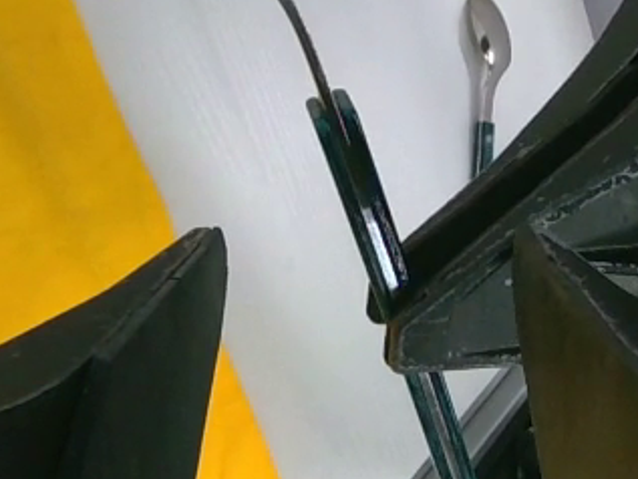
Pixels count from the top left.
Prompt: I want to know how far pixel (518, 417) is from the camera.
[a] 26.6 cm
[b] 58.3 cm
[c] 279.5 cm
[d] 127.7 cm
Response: [b] 58.3 cm

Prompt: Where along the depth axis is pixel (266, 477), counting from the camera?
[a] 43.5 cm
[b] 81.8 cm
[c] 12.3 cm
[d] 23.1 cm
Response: [a] 43.5 cm

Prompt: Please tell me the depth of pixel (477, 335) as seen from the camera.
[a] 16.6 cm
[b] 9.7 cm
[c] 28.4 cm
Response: [a] 16.6 cm

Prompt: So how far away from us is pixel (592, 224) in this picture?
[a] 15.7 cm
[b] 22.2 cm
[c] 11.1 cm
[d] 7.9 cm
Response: [a] 15.7 cm

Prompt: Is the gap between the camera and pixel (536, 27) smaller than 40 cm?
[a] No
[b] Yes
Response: [a] No

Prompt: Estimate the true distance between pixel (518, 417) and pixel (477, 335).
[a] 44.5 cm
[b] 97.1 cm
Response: [a] 44.5 cm

